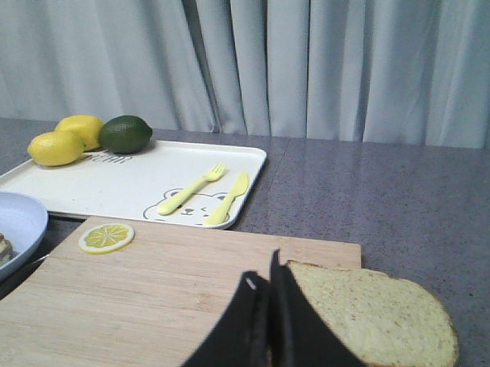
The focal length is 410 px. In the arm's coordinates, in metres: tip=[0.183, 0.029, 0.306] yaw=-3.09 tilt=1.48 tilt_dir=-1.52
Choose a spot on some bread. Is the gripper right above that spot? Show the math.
Bread: pixel (386, 318)
Going straight down, the gripper lands: below the picture
Error right in the picture ≈ 0.090 m
Error up in the picture ≈ 0.161 m
Picture right, in the arm's axes = (cos(yaw), sin(yaw)) = (cos(-3.09), sin(-3.09)) = (-0.999, -0.052)
Picture up, in the arm's axes = (-sin(yaw), cos(yaw)) = (0.052, -0.999)
Move = error right · picture right + error up · picture up = 0.090 · (-0.999, -0.052) + 0.161 · (0.052, -0.999) = (-0.082, -0.166) m
New position = tip + move = (0.183, 0.029) + (-0.082, -0.166) = (0.101, -0.137) m
Length of the move = √((-0.082)² + (-0.166)²) = 0.185 m
Lined up (within 0.02 m)? 0.185 ≥ 0.02, so no
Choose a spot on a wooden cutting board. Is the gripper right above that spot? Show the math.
Wooden cutting board: pixel (98, 326)
Going straight down, the gripper lands: below the picture
Error right in the picture ≈ -0.148 m
Error up in the picture ≈ 0.169 m
Picture right, in the arm's axes = (cos(yaw), sin(yaw)) = (cos(-3.09), sin(-3.09)) = (-0.999, -0.052)
Picture up, in the arm's axes = (-sin(yaw), cos(yaw)) = (0.052, -0.999)
Move = error right · picture right + error up · picture up = -0.148 · (-0.999, -0.052) + 0.169 · (0.052, -0.999) = (0.157, -0.161) m
New position = tip + move = (0.183, 0.029) + (0.157, -0.161) = (0.340, -0.132) m
Length of the move = √(0.157² + (-0.161)²) = 0.225 m
Lined up (within 0.02 m)? 0.225 ≥ 0.02, so no
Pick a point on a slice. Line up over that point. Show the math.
Slice: pixel (108, 237)
Going straight down, the gripper lands: below the picture
Error right in the picture ≈ -0.180 m
Error up in the picture ≈ 0.295 m
Picture right, in the arm's axes = (cos(yaw), sin(yaw)) = (cos(-3.09), sin(-3.09)) = (-0.999, -0.052)
Picture up, in the arm's axes = (-sin(yaw), cos(yaw)) = (0.052, -0.999)
Move = error right · picture right + error up · picture up = -0.180 · (-0.999, -0.052) + 0.295 · (0.052, -0.999) = (0.195, -0.285) m
New position = tip + move = (0.183, 0.029) + (0.195, -0.285) = (0.378, -0.256) m
Length of the move = √(0.195² + (-0.285)²) = 0.345 m
Lined up before the move (within 0.02 m)? 0.345 ≥ 0.02, so no
